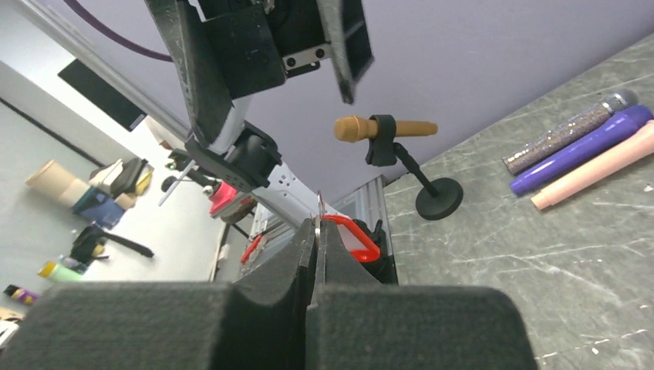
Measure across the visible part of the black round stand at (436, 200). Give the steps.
Real size ≈ 10.9 cm
Opposite edges: (419, 215), (458, 183)
Size in the image = √((458 − 419)² + (215 − 183)²) = 50 px
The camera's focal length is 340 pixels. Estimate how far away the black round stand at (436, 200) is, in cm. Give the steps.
Distance = focal length × real size ÷ size in the image = 340 × 10.9 ÷ 50 = 74.1 cm
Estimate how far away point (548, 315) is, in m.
0.475
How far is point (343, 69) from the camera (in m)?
0.149
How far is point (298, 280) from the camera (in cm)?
7.9
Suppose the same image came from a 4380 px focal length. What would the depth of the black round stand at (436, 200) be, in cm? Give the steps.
Distance = focal length × real size ÷ size in the image = 4380 × 10.9 ÷ 50 = 954.8 cm
